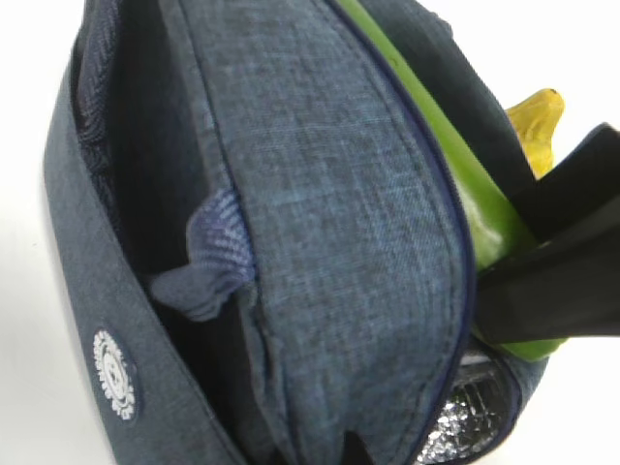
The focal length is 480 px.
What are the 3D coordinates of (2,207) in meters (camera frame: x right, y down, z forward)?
(-0.173, -0.005, 0.270)

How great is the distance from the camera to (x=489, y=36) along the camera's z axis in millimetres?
487

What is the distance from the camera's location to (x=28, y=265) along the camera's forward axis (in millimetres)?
260

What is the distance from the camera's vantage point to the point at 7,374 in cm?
23.3

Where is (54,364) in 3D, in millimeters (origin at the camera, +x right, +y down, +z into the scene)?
(-128, 74, 242)

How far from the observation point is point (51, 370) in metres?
0.240

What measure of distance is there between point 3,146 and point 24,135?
0.014 meters

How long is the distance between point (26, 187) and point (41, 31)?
12.7 centimetres

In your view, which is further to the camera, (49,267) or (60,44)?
(60,44)

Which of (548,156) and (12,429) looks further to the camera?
(548,156)

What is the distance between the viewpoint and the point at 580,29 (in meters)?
0.547

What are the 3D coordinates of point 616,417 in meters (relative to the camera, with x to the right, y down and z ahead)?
(0.208, 0.136, 0.326)

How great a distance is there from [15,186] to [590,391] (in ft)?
1.283

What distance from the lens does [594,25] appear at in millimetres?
562

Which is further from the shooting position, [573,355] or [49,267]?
[573,355]

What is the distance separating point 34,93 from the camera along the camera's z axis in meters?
0.311

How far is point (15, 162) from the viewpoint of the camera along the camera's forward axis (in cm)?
28.5

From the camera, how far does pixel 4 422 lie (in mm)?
224

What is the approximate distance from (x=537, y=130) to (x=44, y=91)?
335 millimetres

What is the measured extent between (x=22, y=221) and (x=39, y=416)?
0.106m

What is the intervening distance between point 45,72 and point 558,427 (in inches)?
16.11
